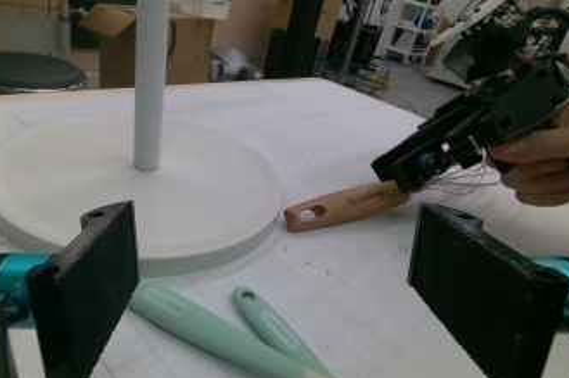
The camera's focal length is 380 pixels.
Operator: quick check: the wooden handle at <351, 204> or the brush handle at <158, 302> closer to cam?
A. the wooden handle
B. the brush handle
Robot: B. the brush handle
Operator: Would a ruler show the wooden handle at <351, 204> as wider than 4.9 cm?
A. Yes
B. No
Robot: B. No
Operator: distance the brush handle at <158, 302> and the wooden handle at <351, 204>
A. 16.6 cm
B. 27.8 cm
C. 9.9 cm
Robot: A. 16.6 cm
